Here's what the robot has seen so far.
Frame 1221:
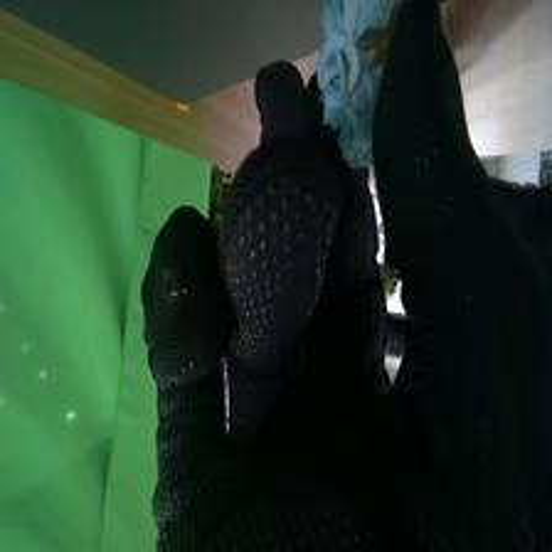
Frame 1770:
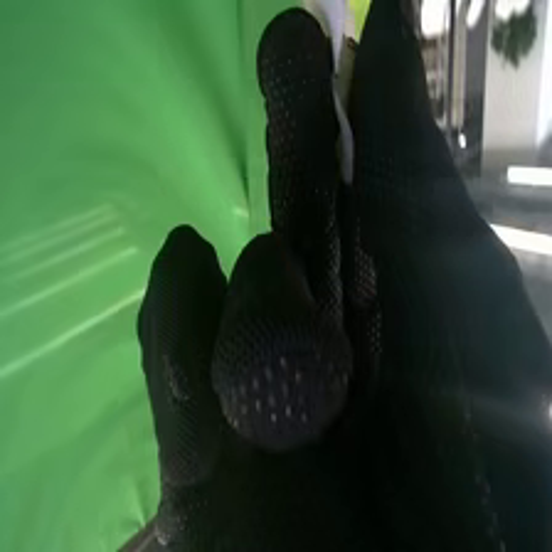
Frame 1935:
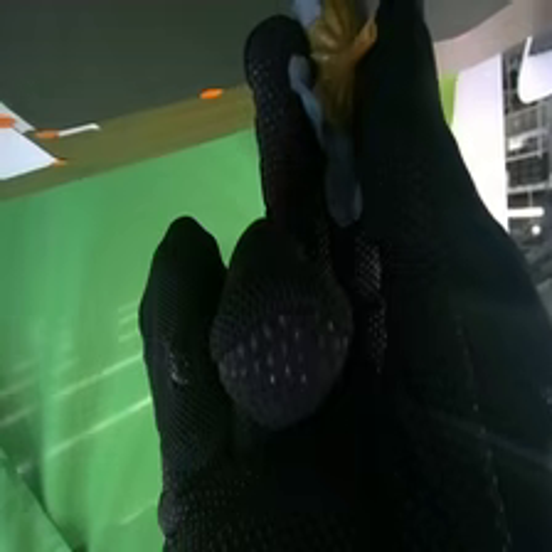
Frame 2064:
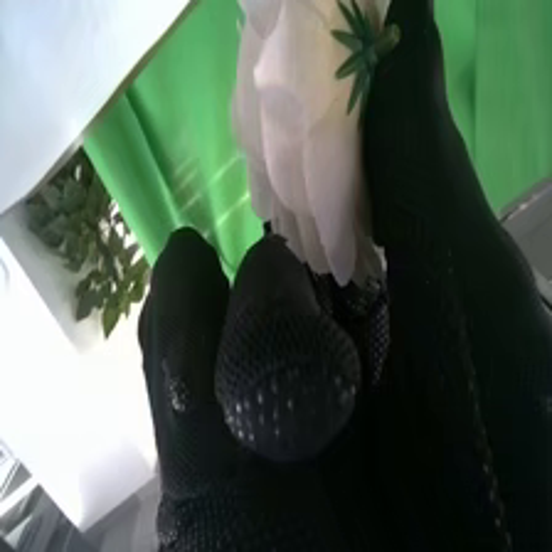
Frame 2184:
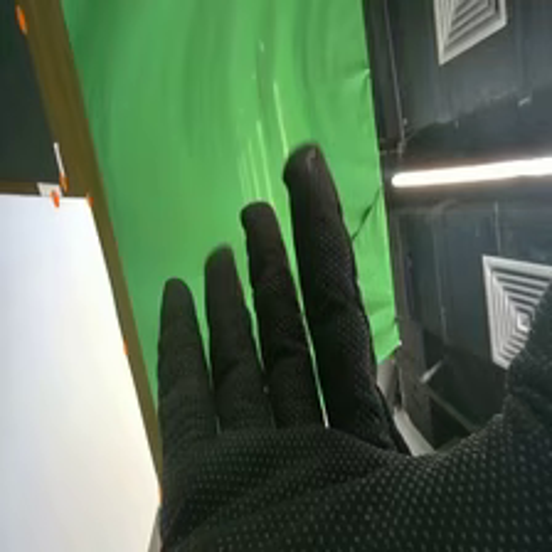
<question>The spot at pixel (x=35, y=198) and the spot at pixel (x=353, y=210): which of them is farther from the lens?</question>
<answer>The spot at pixel (x=353, y=210).</answer>
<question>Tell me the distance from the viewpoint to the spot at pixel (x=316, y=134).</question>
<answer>Around 114 centimetres.</answer>
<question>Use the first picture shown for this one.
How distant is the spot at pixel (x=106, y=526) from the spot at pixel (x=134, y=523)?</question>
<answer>Around 10 centimetres.</answer>
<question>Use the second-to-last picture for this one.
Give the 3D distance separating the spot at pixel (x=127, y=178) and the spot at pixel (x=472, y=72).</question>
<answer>Around 141 centimetres.</answer>
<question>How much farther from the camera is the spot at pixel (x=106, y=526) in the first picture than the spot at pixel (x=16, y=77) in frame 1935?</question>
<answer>85 centimetres.</answer>
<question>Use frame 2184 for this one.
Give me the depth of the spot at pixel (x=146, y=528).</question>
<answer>Around 38 centimetres.</answer>
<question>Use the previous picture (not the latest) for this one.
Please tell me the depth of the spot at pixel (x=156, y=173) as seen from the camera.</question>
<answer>Around 124 centimetres.</answer>
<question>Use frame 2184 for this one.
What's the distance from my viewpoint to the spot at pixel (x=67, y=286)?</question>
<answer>Around 31 centimetres.</answer>
